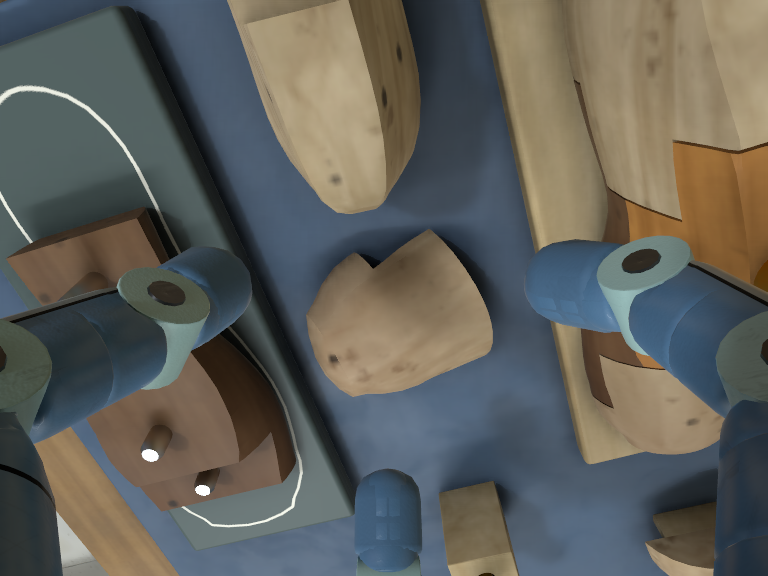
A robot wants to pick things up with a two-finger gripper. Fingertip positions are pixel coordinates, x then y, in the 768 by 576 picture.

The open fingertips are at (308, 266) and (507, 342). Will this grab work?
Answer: Yes

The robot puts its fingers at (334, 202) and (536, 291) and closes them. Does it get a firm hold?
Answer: No

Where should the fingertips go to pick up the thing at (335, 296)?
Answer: [[286, 322], [515, 305]]

